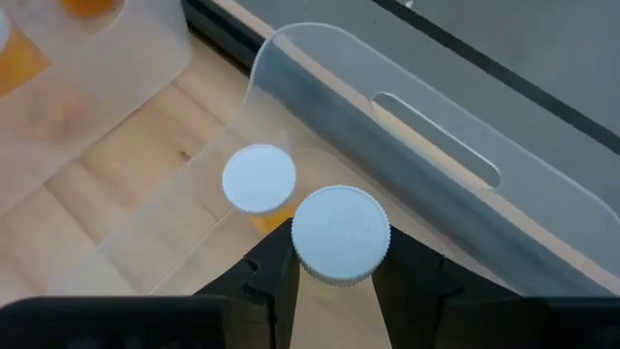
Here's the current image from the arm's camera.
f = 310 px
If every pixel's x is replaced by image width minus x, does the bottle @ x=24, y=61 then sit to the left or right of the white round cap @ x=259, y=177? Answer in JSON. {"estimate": "right"}
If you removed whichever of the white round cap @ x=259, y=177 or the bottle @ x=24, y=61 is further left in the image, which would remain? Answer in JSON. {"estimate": "the white round cap"}
